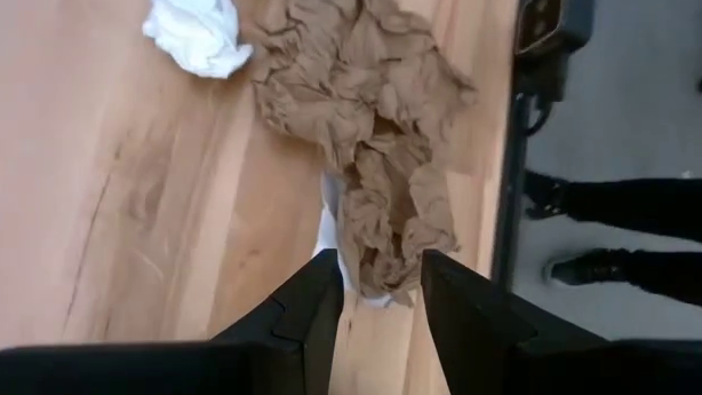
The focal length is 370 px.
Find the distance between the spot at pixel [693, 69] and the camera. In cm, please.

The spot at pixel [693, 69] sits 141.4 cm from the camera.

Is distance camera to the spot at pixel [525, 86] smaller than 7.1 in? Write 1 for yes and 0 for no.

0

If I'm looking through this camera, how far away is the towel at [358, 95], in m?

Measured from the camera, the towel at [358, 95] is 0.241 m away.

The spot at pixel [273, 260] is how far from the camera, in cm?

The spot at pixel [273, 260] sits 24.0 cm from the camera.

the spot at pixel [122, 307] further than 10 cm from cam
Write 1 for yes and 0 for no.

1

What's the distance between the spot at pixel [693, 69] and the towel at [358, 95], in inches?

The towel at [358, 95] lies at a distance from the spot at pixel [693, 69] of about 71.0 in.

